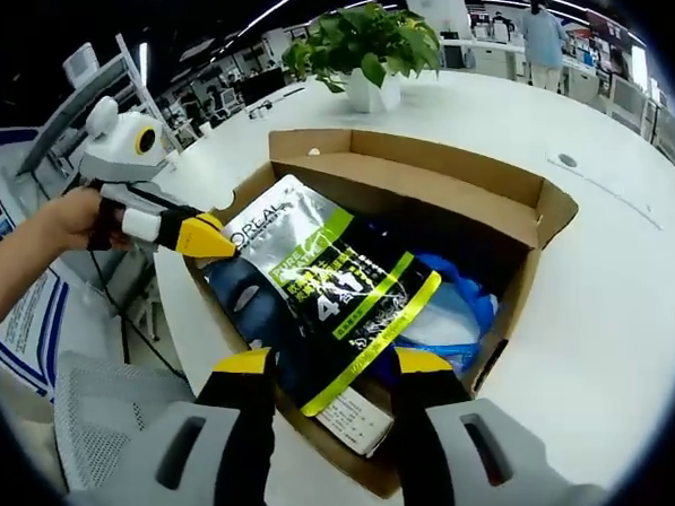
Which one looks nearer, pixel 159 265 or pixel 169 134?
pixel 159 265

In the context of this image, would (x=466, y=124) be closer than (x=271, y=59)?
Yes

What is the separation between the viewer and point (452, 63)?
9.731ft

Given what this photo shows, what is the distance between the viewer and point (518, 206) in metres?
0.19

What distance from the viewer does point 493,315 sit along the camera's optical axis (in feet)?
0.41

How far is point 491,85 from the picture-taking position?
504 millimetres

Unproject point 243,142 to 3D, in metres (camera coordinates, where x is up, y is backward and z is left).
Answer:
(0.364, -0.684, 0.309)

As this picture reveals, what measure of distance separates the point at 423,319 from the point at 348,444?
0.297ft

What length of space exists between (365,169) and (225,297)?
7.70 inches

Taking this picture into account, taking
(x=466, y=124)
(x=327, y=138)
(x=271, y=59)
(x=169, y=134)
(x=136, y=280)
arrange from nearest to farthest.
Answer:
(x=327, y=138), (x=466, y=124), (x=136, y=280), (x=169, y=134), (x=271, y=59)

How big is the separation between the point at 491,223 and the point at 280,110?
37.94 inches

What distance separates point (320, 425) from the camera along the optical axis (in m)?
0.11

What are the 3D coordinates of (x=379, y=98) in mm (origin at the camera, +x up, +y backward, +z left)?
(371, -482, -103)

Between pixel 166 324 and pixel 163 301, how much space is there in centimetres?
141.9

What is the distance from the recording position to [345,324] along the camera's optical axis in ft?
0.45

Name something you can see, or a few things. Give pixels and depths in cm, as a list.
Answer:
- pouch [330, 285]: 15.0 cm

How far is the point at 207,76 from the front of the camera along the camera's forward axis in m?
4.11

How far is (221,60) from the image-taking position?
4.02 meters
